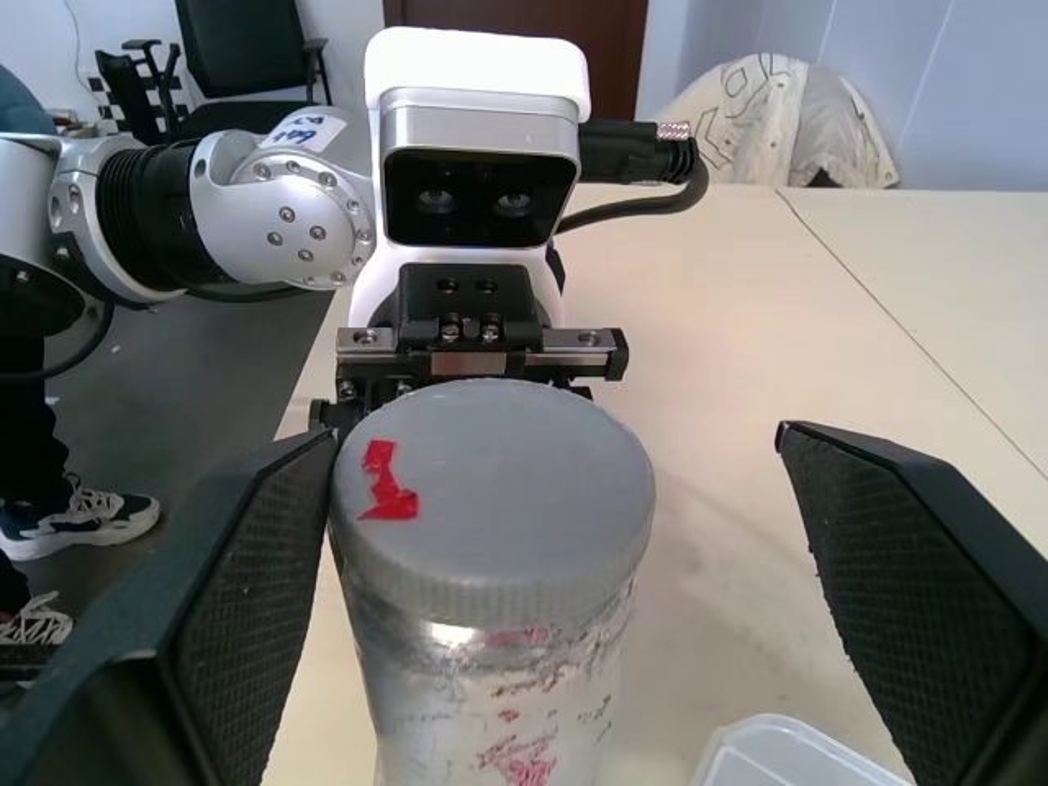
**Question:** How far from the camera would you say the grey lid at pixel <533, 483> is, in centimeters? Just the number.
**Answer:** 9

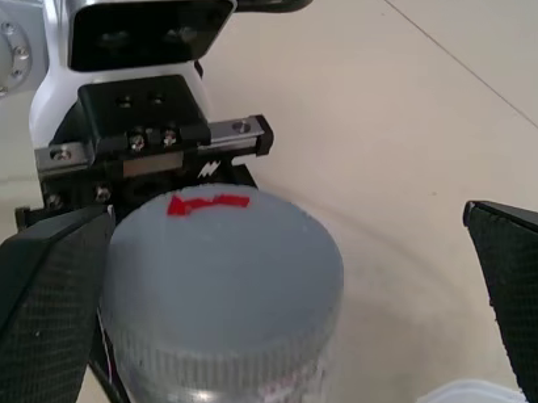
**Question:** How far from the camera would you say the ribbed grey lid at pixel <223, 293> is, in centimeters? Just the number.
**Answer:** 9

